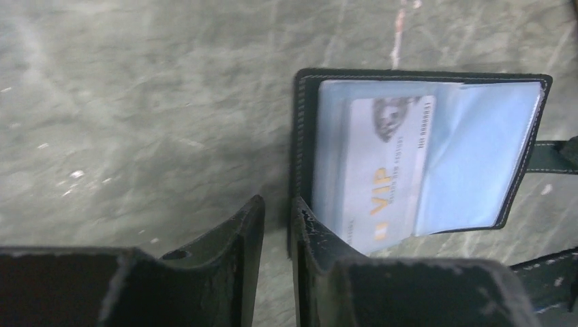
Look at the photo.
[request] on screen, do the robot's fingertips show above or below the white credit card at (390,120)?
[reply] below
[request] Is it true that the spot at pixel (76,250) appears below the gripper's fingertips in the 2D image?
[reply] yes
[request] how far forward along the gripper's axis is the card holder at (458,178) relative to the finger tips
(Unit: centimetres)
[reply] 2.5 centimetres
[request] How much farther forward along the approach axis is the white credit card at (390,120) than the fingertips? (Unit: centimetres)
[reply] 2.8 centimetres
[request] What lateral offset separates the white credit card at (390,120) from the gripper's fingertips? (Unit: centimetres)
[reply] 5.6 centimetres to the right
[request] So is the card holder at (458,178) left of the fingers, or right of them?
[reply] right
